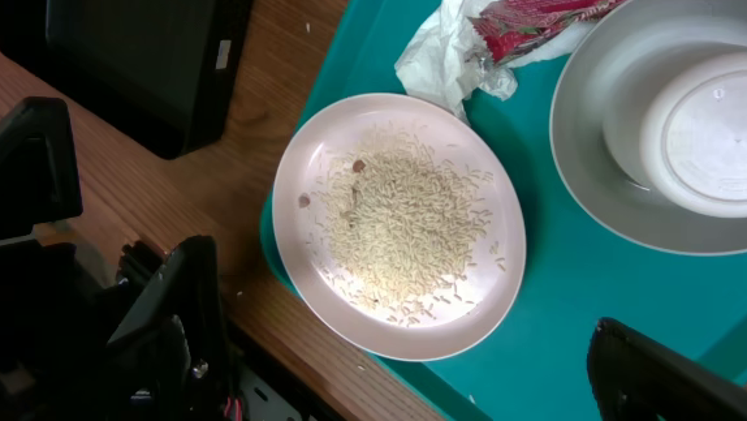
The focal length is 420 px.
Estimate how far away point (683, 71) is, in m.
0.15
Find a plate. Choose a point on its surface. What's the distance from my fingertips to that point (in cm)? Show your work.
Where the fingertips would meet: at (384, 339), depth ≈ 9.5 cm
Plate: at (424, 340), depth ≈ 30.0 cm
Forward = object depth - fingertip depth = 30.0 - 9.5 = 20.5 cm
Right of the fingertips ≈ 2.8 cm
Down from the fingertips ≈ 7.6 cm
Distance = √(forward² + right² + down²) = √(20.5² + 2.8² + 7.6²) = 22.0 cm
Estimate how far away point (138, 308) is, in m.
0.14
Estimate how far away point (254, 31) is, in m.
0.32
